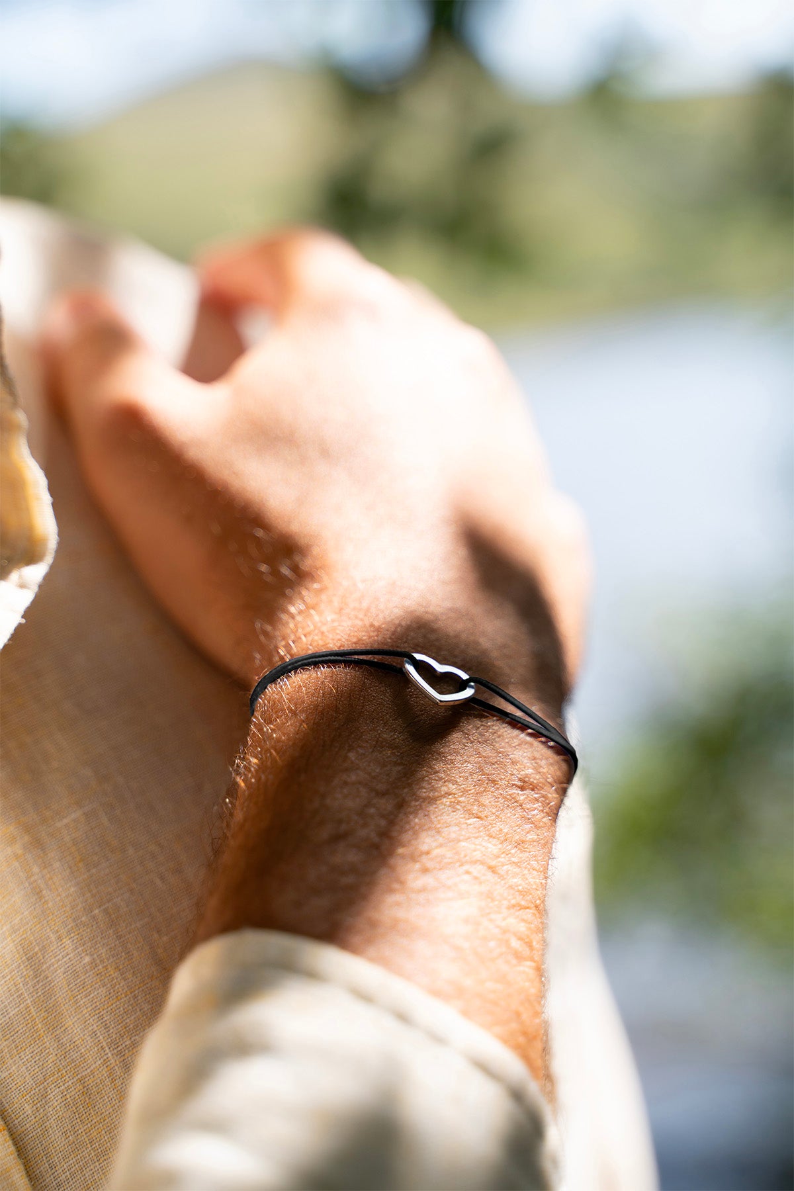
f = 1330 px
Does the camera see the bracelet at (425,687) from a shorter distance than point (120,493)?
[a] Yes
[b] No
a
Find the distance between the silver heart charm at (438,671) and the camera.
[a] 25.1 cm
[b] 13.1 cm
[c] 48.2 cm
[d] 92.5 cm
a
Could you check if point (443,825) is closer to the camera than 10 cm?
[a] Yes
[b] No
b
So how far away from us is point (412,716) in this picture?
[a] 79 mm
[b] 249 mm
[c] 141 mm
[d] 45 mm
b
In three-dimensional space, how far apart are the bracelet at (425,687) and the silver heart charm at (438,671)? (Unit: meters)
0.005 m
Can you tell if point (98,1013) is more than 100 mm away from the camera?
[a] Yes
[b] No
a
